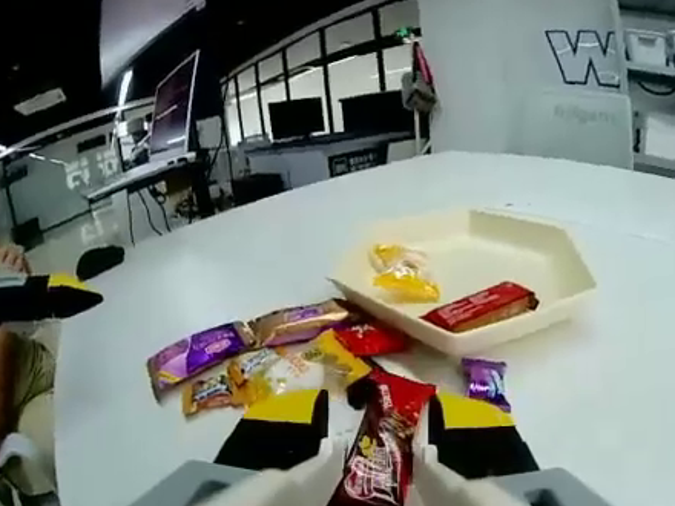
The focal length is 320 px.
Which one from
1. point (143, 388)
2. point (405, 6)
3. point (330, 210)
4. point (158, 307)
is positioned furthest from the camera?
point (405, 6)

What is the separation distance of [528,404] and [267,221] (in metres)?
0.473

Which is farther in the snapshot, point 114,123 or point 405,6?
point 114,123

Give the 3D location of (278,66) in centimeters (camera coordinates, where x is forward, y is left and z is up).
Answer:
(444.9, 100.2, 291.8)

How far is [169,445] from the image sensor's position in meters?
0.147

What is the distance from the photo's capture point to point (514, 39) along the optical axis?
183.8 centimetres

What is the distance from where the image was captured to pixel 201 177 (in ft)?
2.729

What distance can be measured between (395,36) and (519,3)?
170.2 centimetres

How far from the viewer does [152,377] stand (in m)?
0.192

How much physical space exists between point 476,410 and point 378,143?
98.30 inches

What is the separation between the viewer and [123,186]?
1.802 ft

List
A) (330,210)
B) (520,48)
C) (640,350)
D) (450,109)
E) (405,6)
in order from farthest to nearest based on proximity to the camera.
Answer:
1. (405,6)
2. (450,109)
3. (520,48)
4. (330,210)
5. (640,350)

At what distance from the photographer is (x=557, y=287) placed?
22.0cm

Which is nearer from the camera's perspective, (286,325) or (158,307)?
(286,325)

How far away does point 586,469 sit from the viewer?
9.0 centimetres

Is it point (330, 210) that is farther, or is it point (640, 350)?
point (330, 210)

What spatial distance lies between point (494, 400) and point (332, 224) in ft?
1.184

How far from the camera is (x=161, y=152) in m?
0.747

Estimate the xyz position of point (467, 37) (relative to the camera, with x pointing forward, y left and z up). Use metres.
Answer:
(2.039, -1.000, 1.755)

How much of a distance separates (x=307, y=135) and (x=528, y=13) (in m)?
2.255

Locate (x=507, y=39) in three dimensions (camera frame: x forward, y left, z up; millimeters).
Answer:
(1875, -1284, 1699)

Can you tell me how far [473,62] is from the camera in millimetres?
2104

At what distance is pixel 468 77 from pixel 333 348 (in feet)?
8.826
